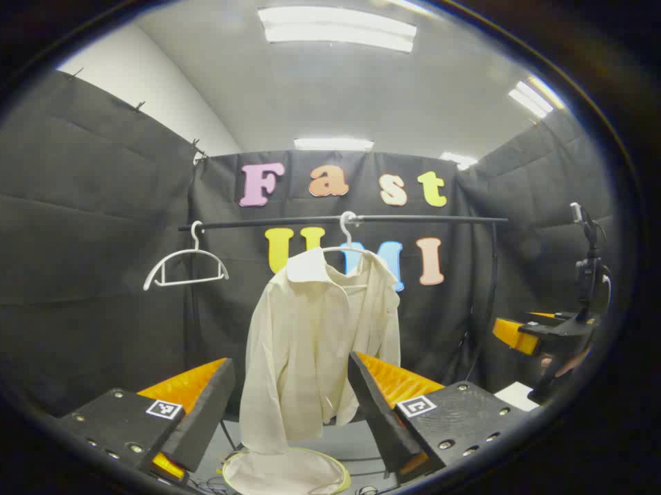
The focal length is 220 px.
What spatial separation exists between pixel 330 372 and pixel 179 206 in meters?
1.318

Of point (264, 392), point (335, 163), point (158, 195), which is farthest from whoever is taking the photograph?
point (335, 163)

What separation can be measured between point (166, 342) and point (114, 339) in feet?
1.115

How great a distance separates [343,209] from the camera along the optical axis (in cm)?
128.6

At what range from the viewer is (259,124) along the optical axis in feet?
7.602

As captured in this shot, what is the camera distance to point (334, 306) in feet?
1.438

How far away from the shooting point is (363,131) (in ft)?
7.983

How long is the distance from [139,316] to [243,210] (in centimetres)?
93.0

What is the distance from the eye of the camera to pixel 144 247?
2.711ft

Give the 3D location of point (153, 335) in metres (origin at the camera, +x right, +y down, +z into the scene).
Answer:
(-0.889, 0.534, 0.773)

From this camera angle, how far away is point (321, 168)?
1346mm

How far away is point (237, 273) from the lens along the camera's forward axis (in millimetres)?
1158

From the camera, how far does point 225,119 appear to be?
7.065 ft

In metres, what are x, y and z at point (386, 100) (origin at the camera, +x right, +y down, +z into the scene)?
(0.713, -1.776, 1.828)

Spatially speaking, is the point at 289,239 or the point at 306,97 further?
the point at 306,97

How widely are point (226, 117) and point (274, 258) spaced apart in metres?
2.372

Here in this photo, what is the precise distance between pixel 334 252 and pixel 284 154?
82.8 centimetres

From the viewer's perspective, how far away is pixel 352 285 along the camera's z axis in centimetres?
54.9

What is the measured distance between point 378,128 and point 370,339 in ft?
8.799

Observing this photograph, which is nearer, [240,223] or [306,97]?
[240,223]

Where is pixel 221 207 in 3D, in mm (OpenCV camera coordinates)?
(-678, -297, 1242)

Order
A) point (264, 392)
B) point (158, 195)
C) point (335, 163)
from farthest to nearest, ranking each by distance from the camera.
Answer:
point (335, 163) → point (158, 195) → point (264, 392)

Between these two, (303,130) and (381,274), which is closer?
(381,274)
